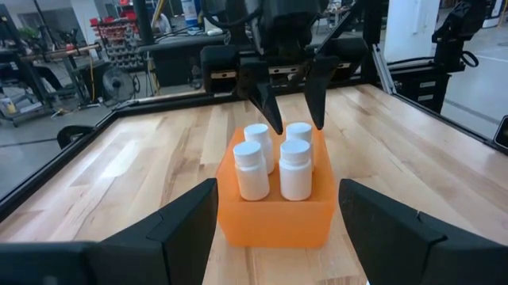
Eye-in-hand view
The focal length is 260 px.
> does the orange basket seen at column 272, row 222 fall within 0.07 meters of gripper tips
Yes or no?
no
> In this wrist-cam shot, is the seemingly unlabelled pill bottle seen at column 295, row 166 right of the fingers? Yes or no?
yes
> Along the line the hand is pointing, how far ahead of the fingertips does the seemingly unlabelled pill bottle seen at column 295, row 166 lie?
approximately 0.172 meters
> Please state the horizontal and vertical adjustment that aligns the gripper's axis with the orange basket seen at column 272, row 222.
0.006 meters to the right, then 0.102 meters down
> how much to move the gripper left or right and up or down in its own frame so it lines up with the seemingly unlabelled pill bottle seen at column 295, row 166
0.034 meters to the right, then 0.069 meters down
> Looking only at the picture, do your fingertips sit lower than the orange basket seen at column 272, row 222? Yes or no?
no
